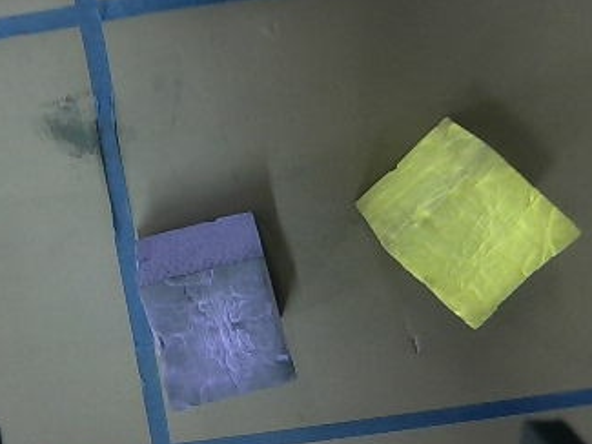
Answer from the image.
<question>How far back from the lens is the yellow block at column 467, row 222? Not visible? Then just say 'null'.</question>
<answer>37.2 cm.</answer>
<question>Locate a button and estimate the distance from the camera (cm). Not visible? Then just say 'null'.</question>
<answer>null</answer>
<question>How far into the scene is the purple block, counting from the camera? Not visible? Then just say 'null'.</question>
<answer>37.5 cm.</answer>
